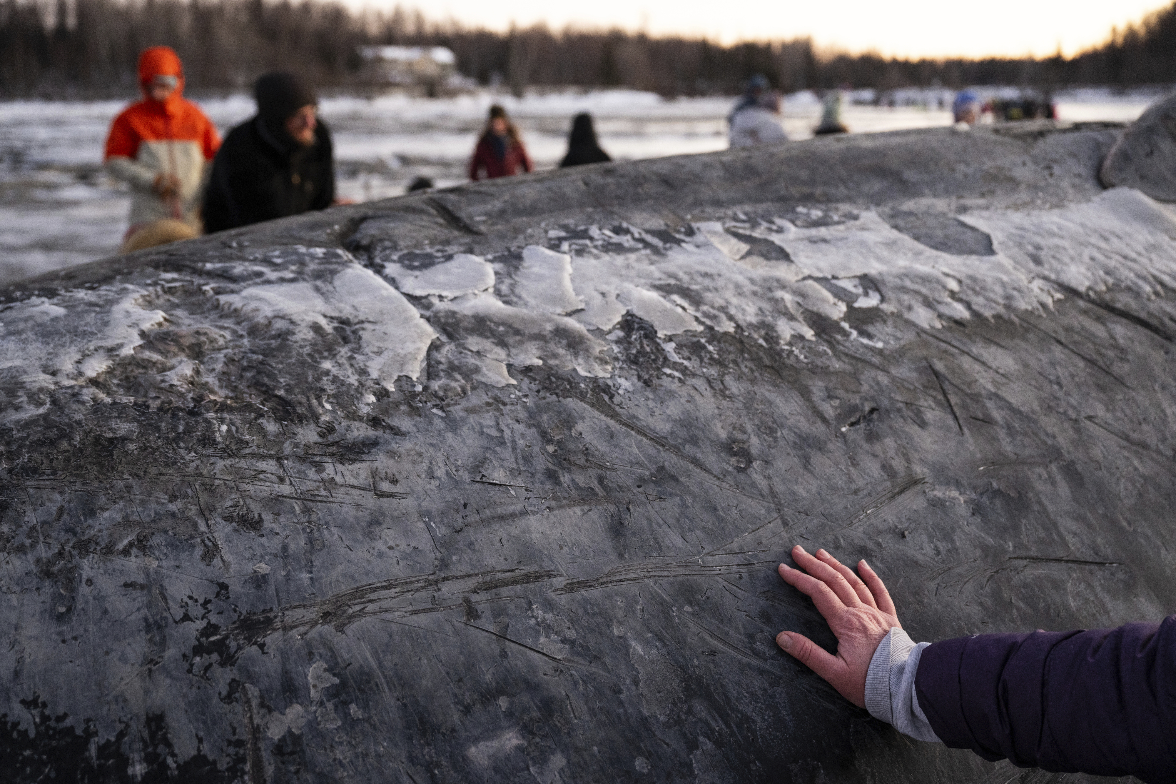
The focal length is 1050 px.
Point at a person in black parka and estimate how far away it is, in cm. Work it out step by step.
Pixel: (272, 159)
Endpoints: (233, 227), (313, 90)
Size in pixels = √((313 - 233)² + (227 - 90)²) = 159 px
Actual size ≈ 66.3 cm
Distance from the camera = focal length × actual size / size in pixels = 1050 × 66.3 / 159 = 437.8 cm
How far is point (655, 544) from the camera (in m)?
2.012
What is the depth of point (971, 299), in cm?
266.4
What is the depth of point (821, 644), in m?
1.971
